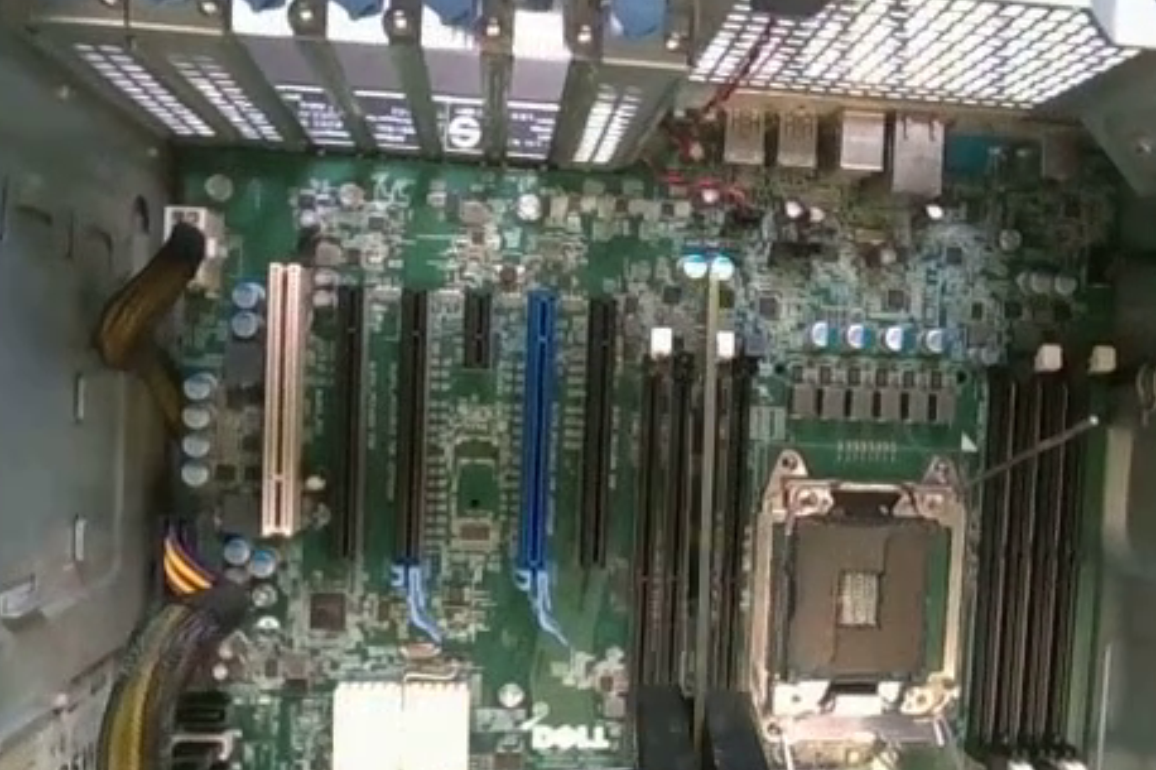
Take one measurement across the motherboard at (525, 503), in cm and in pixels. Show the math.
Physical size ≈ 27.5 cm
Edges: (183, 512), (978, 493)
Size in the image = √((978 - 183)² + (512 - 493)²) = 795 px
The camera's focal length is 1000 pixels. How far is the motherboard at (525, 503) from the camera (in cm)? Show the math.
Depth = focal length × physical size / size in the image = 1000 × 27.5 / 795 = 34.6 cm
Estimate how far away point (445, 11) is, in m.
0.215
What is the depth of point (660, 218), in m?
0.339
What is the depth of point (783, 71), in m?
0.279
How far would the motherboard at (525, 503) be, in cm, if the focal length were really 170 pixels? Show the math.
Depth = focal length × physical size / size in the image = 170 × 27.5 / 795 = 5.9 cm
